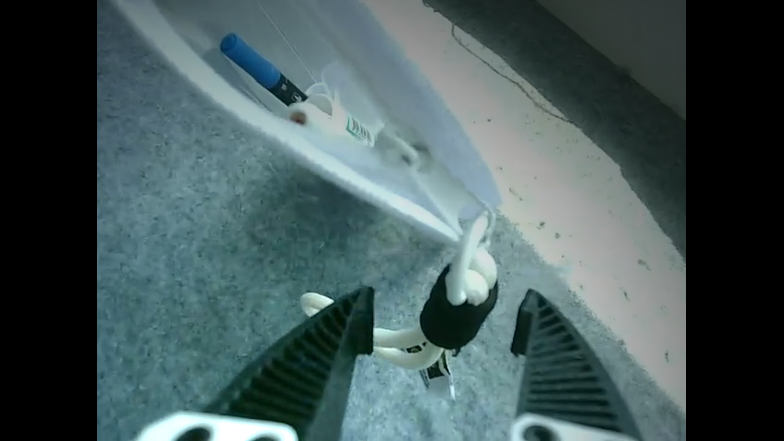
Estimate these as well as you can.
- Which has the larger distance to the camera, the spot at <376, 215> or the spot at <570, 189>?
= spot at <570, 189>
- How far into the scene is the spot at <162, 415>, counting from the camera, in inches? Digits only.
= 7.8
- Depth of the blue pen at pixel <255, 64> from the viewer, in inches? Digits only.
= 6.9
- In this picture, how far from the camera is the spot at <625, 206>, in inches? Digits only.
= 12.8
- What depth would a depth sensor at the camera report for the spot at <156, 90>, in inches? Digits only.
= 12.1
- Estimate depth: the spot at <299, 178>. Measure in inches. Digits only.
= 11.3
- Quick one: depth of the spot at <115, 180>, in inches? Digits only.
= 10.4
